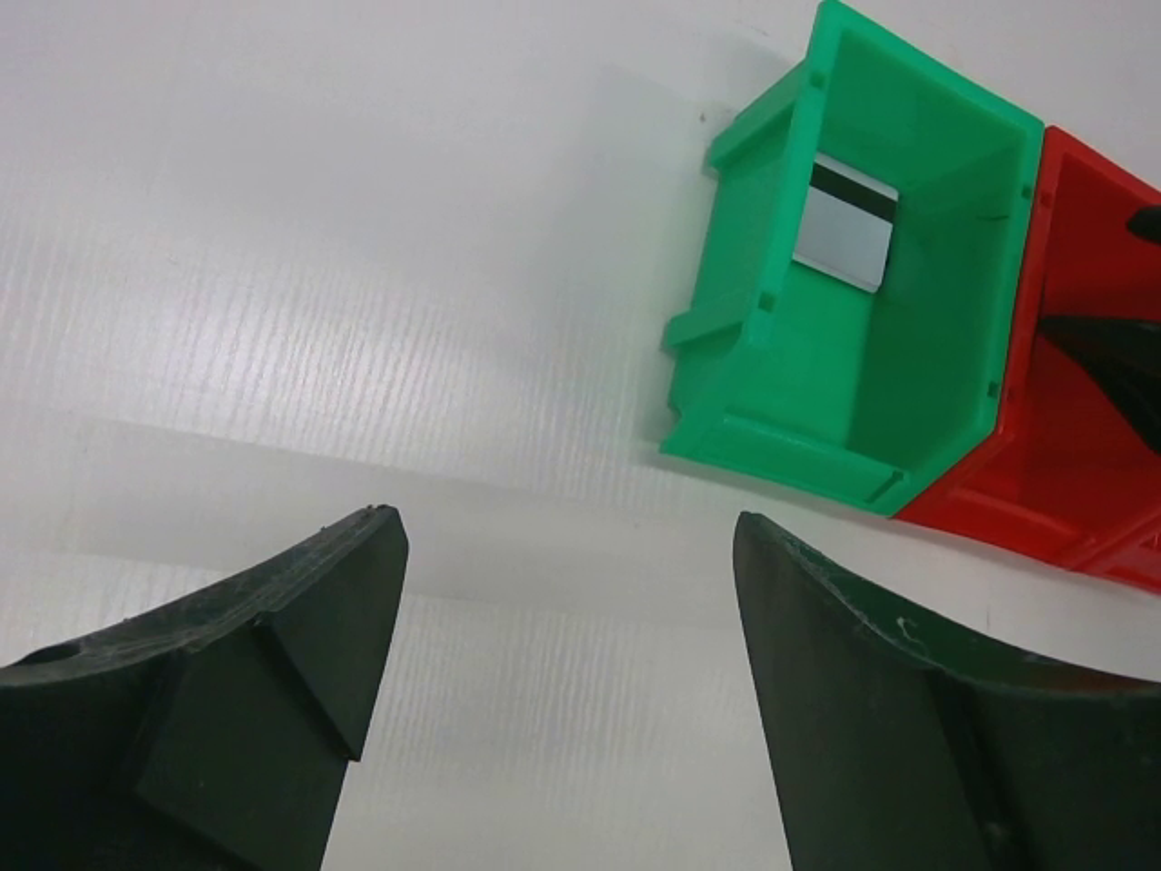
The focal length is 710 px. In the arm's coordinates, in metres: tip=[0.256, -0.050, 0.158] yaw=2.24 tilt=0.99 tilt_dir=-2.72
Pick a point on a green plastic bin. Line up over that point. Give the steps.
Green plastic bin: pixel (820, 385)
Going straight down, the gripper lands at: (454, 501)
Gap right in the picture: about 0.180 m
Gap up in the picture: about 0.057 m
Picture right, in the arm's axes = (cos(yaw), sin(yaw)) = (cos(2.24), sin(2.24)) = (-0.620, 0.784)
Picture up, in the arm's axes = (-sin(yaw), cos(yaw)) = (-0.784, -0.620)
Move = gap right * picture right + gap up * picture up = 0.180 * (-0.620, 0.784) + 0.057 * (-0.784, -0.620) = (-0.156, 0.106) m
Target = tip + move = (0.256, -0.050) + (-0.156, 0.106) = (0.100, 0.056) m
Distance to move = sqrt((-0.156)^2 + 0.106^2) = 0.189 m
Lined up already (within 0.02 m)? 0.189 >= 0.02, so no
